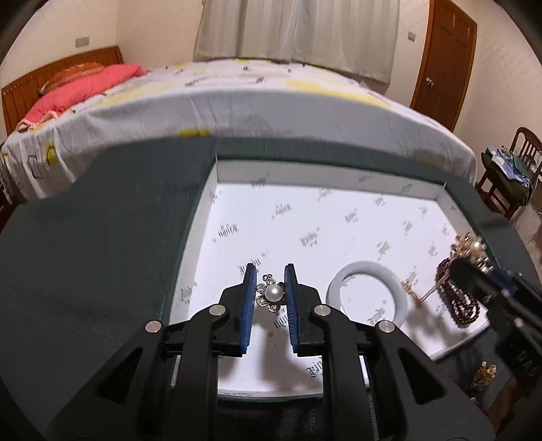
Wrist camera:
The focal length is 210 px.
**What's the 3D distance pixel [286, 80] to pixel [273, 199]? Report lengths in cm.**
44.1

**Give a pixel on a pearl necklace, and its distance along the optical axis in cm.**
pearl necklace not found

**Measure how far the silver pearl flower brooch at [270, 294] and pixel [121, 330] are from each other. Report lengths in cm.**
11.7

